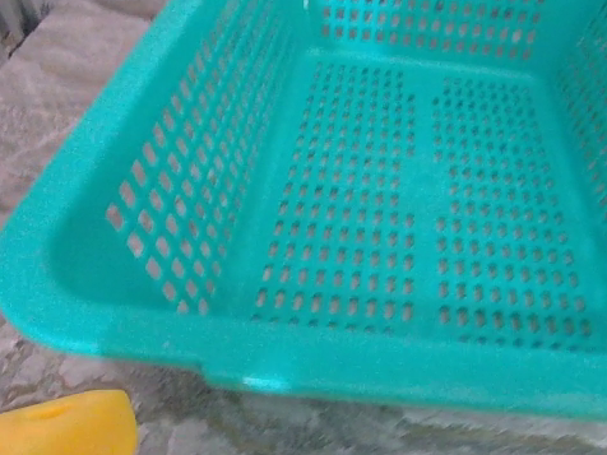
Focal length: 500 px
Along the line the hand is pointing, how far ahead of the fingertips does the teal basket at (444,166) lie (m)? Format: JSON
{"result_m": 0.238}
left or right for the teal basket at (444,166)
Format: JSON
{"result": "right"}
